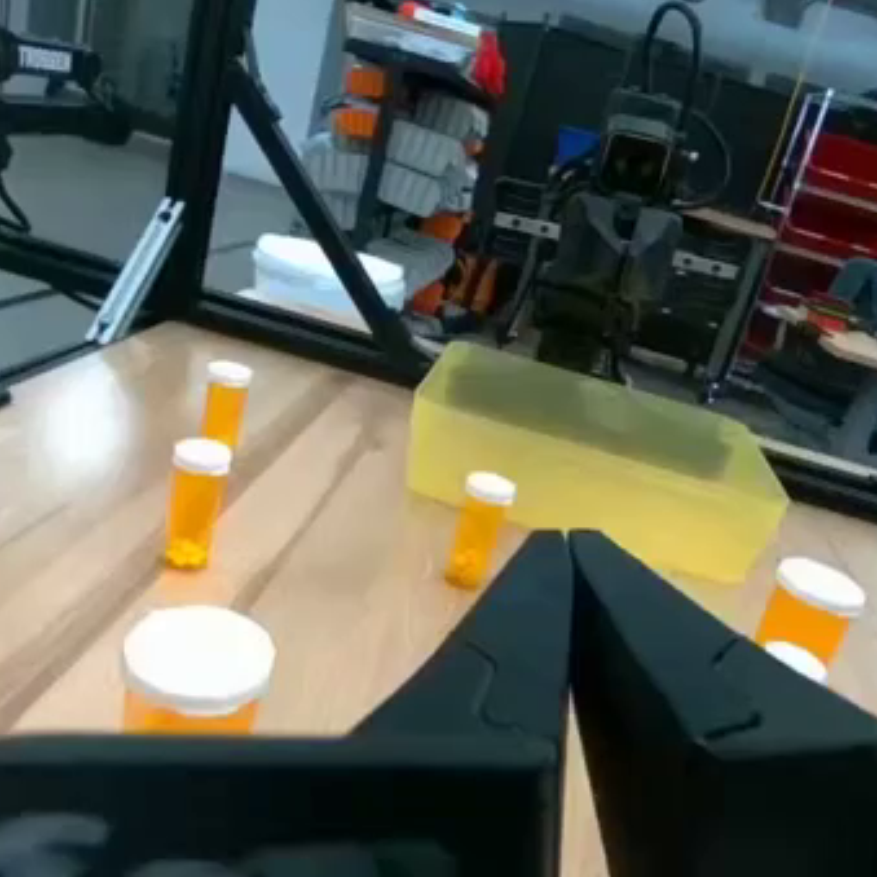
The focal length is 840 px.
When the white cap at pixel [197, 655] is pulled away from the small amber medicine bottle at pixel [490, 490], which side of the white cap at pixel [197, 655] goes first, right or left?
left
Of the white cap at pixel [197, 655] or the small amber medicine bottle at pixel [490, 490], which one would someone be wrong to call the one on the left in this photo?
the small amber medicine bottle
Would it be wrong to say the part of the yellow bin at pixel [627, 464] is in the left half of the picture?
yes
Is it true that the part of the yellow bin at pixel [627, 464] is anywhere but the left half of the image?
yes
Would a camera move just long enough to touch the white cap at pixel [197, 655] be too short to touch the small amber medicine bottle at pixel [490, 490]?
yes
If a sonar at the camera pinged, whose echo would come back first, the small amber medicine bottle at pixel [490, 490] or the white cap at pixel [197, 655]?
the white cap
